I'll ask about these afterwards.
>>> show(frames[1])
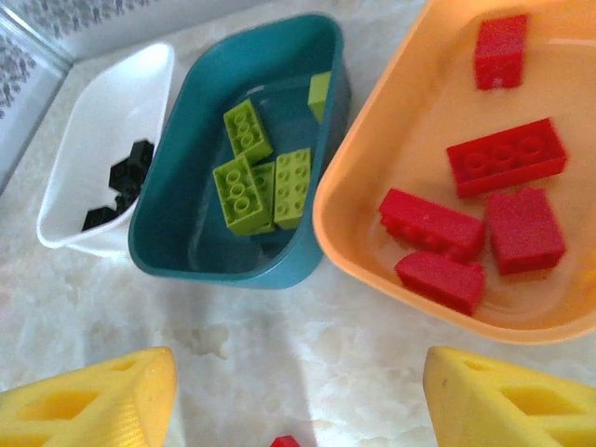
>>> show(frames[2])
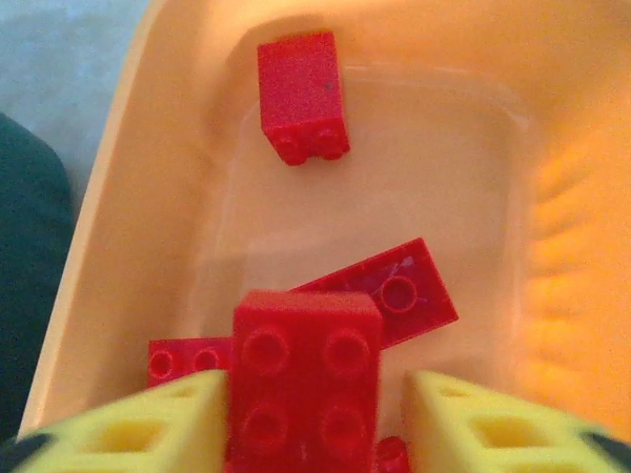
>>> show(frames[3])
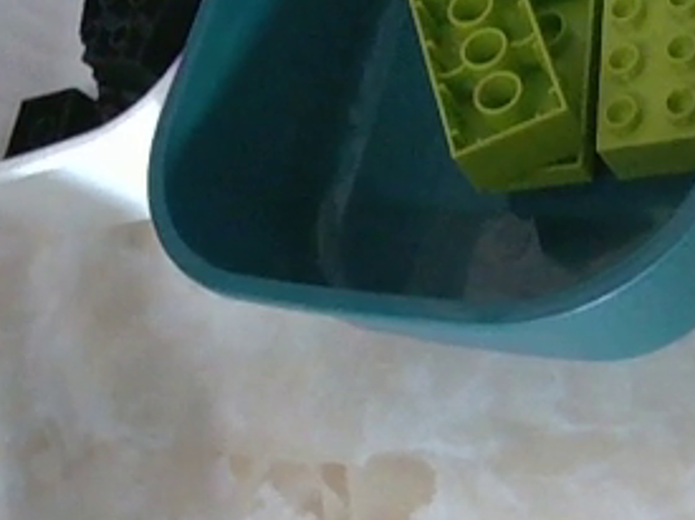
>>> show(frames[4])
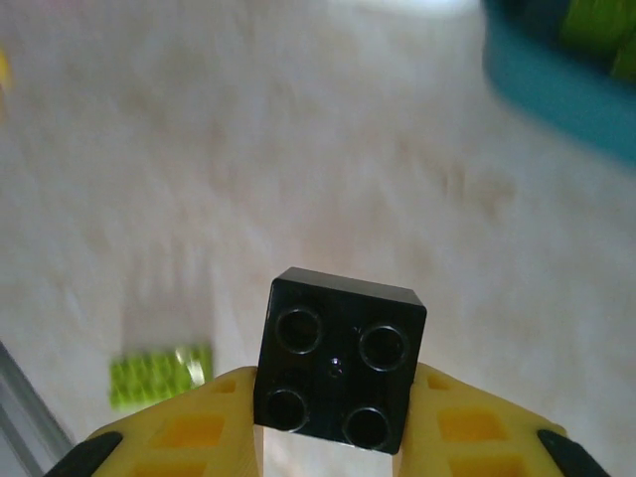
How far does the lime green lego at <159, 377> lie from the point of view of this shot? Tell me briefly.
Roughly 229 millimeters.
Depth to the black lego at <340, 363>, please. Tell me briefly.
Somewhere near 80 millimeters.
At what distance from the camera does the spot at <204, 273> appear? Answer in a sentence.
The spot at <204, 273> sits about 250 millimeters away.
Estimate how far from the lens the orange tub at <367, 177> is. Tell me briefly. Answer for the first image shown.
267 millimeters from the camera.
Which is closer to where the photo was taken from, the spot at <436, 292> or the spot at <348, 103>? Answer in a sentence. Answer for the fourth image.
The spot at <436, 292> is nearer the lens.
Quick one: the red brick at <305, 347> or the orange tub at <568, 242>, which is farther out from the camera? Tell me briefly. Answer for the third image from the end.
Looks like the orange tub.
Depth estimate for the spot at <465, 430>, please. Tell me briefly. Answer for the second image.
65 millimeters, roughly.
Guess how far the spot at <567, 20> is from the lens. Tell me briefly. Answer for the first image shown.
Estimated at 254 millimeters.
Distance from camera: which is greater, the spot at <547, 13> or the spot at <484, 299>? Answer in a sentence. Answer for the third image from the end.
That's the spot at <484, 299>.
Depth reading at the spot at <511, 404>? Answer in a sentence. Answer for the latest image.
I'd say 71 millimeters.
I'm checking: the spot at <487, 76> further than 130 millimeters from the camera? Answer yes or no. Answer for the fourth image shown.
Yes
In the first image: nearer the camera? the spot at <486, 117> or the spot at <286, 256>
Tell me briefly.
The spot at <286, 256>.
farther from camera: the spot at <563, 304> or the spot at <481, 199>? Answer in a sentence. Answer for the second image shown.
The spot at <481, 199> is further.
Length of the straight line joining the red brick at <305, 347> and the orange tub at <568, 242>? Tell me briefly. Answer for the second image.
roughly 109 millimeters
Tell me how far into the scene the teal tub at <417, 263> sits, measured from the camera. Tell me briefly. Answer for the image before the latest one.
Maybe 295 millimeters.
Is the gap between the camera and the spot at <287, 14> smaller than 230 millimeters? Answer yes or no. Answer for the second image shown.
Yes
